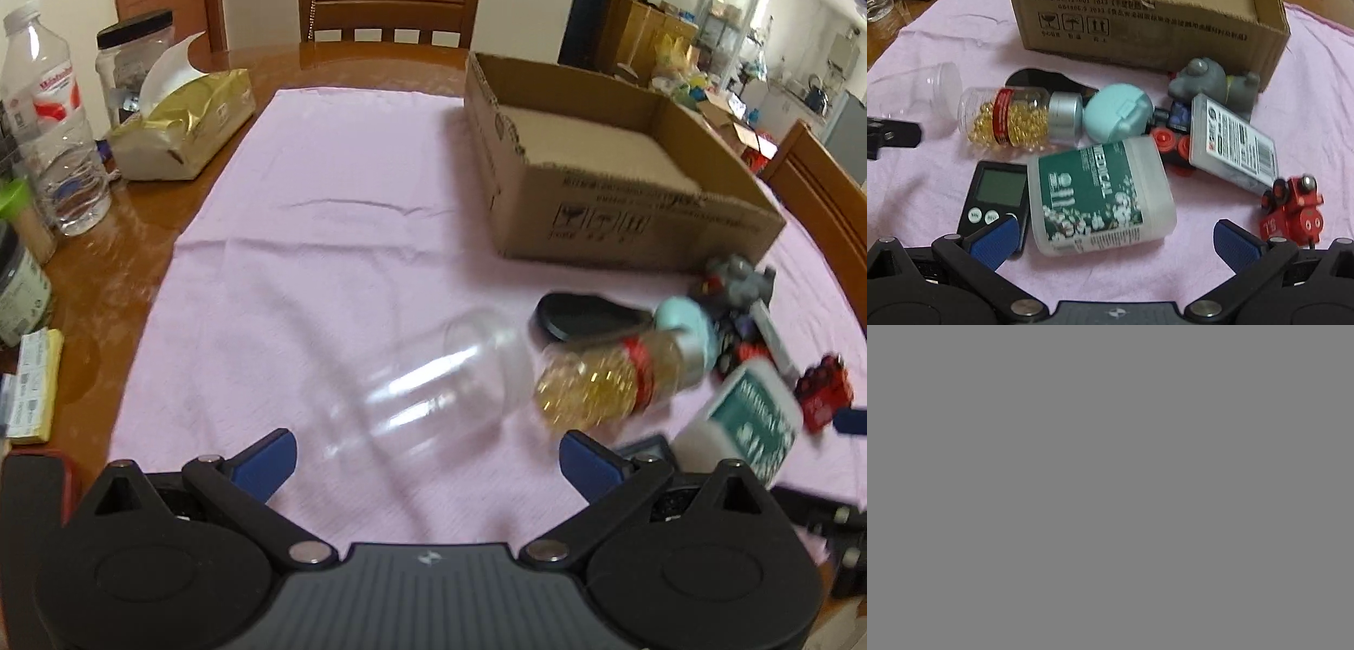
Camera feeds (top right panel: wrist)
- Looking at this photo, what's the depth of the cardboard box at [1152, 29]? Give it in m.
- Roughly 0.239 m.
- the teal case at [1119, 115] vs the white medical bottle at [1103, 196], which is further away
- The teal case.
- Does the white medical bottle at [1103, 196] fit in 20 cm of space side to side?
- Yes.
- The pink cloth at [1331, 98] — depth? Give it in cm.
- Roughly 27.1 cm.
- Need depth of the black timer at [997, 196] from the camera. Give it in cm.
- Roughly 20.3 cm.
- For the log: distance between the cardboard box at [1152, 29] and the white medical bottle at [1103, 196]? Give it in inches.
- Roughly 5.9 in.
